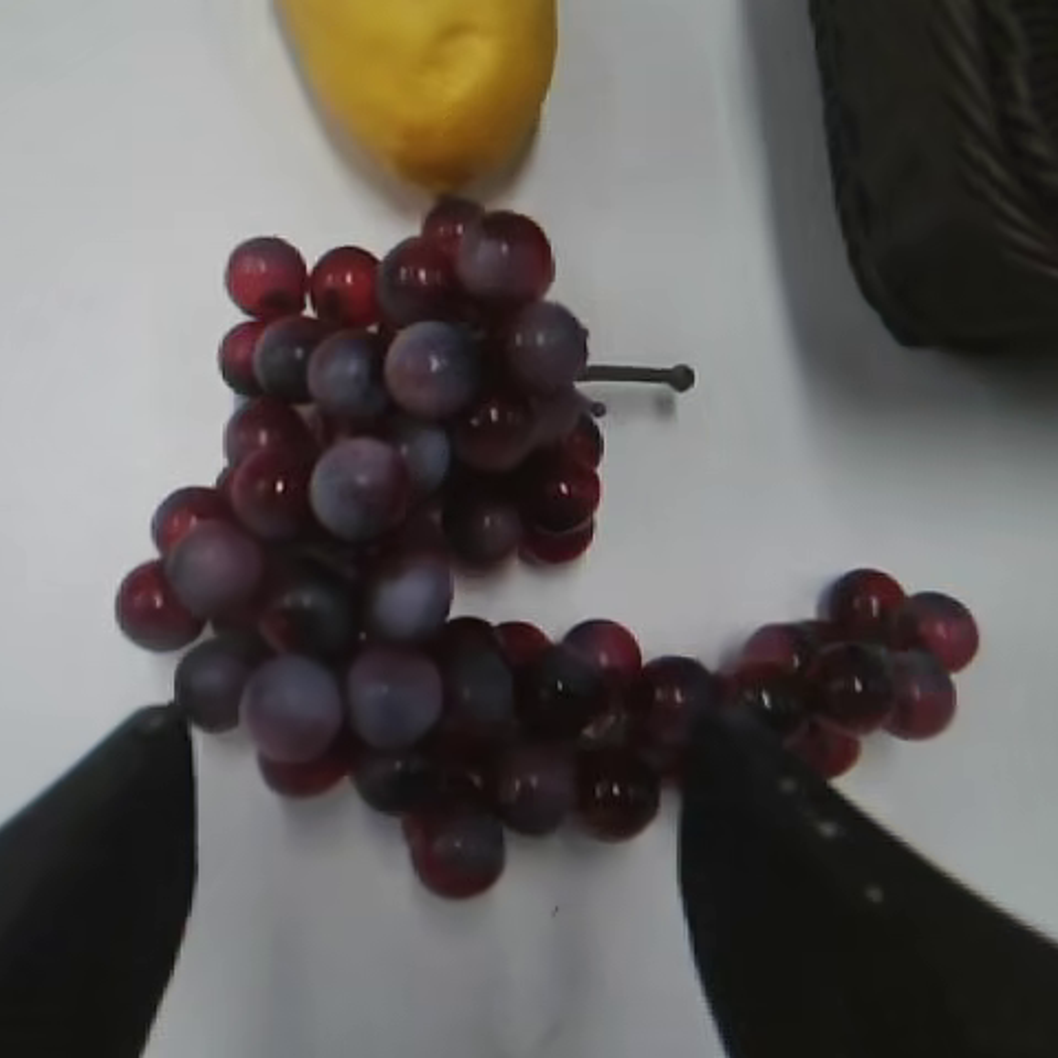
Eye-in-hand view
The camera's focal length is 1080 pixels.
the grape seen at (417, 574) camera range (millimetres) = 190
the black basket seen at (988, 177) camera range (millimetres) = 185
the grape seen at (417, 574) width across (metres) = 0.015
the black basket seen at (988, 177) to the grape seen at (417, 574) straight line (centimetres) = 11.8
